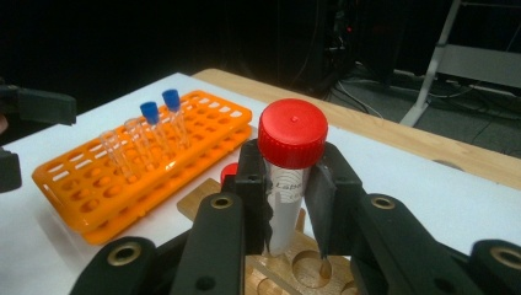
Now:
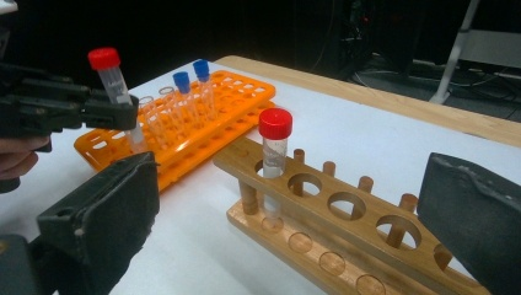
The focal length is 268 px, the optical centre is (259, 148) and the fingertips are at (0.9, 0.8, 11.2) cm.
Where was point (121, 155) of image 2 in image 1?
[82, 188]
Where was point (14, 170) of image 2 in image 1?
out of view
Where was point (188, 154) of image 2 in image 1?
[158, 185]
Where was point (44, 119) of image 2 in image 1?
out of view
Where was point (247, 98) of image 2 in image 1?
[222, 123]
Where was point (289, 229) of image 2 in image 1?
[258, 274]
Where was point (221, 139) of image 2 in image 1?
[194, 168]
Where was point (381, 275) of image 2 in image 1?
out of view
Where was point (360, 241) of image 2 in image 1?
out of view
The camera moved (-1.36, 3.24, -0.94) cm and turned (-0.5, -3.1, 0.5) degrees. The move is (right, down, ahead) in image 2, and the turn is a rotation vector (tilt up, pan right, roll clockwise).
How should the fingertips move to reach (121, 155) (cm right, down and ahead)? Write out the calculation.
Match in image 1: (82, 188)
Lens distortion: small
Without the rotation = (82, 188) rotated by (0.5, 3.1, -0.5) degrees = (103, 186)
Shift in y = 186 − 155 = 31 px
Pixels from centre = 186 − 148 = 38 px
Depth = (focal length × move down − pixels from centre × move ahead) ÷ shift = (268 × 3.24 − 38 × (-0.94)) ÷ 31 = (868.32 − (-35.72)) ÷ 31 = 904.04 ÷ 31 = 29.2 cm
Right of the camera ≈ -15.2 cm
Down from the camera ≈ 0.8 cm
Offset = (right, down, depth) − fingertips = (-15.2, 0.8, 29.2) − (0.9, 0.8, 11.2) = (-16.1, 0.0, 18.0) cm
Between the fingers? no
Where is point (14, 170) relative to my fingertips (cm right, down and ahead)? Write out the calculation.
Match in image 1: out of view, so can't triangulate
Estimated depth ≈ 22.7 cm
Right of the camera ≈ -21.0 cm
Down from the camera ≈ 1.9 cm
Offset = (right, down, depth) − fingertips = (-21.0, 1.9, 22.7) − (0.9, 0.8, 11.2) = (-21.9, 1.1, 11.5) cm
Between the fingers? no
